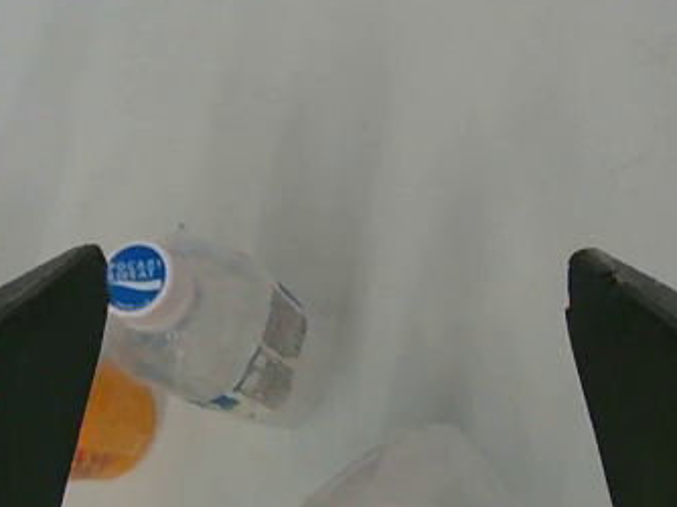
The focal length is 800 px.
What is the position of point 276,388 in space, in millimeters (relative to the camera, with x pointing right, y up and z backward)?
(-29, -62, -378)

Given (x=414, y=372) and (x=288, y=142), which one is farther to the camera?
(x=288, y=142)

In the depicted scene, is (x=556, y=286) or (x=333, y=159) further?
(x=333, y=159)

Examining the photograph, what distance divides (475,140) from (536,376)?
5.76 inches

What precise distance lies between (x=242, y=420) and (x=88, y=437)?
0.304 feet

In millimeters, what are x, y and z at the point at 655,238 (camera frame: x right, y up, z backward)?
(179, 9, -448)

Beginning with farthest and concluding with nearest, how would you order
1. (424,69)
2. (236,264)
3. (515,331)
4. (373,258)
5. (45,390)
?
(424,69) > (373,258) > (515,331) > (236,264) > (45,390)

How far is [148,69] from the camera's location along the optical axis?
556 mm

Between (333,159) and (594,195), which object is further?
(333,159)

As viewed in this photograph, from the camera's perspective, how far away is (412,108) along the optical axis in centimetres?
50.4

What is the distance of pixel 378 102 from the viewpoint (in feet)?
1.672

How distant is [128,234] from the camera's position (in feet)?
1.694

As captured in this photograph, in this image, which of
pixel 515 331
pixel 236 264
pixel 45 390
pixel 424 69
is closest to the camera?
pixel 45 390

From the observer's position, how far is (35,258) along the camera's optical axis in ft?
1.723

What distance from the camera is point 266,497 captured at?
0.450 metres

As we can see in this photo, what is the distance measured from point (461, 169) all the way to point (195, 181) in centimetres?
17.2

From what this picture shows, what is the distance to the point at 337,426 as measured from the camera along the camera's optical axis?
453 millimetres

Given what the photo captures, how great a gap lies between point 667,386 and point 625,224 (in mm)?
372

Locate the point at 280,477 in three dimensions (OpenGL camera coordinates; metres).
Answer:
(-0.032, -0.123, -0.451)

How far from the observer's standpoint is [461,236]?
471 mm

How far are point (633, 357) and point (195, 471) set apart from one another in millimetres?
383

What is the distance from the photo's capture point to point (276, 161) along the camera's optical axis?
1.679 ft

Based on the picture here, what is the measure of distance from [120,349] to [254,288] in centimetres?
5.8
